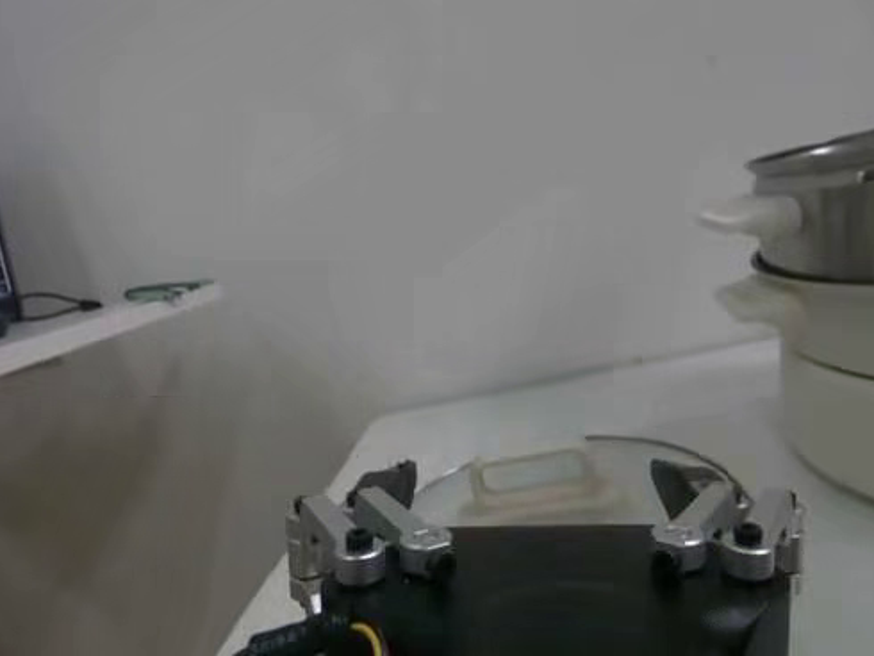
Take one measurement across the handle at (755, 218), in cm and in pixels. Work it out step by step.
Actual size ≈ 6.5 cm
Endpoints: (700, 218), (801, 218)
Apparent size = 801 - 700 = 101 px
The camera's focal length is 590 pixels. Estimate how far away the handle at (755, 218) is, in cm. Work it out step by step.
Distance = focal length * actual size / apparent size = 590 * 6.5 / 101 = 38.0 cm
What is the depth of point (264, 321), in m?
0.762
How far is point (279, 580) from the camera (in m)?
0.443
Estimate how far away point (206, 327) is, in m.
0.771
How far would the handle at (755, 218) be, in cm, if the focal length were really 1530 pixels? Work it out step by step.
Distance = focal length * actual size / apparent size = 1530 * 6.5 / 101 = 98.5 cm
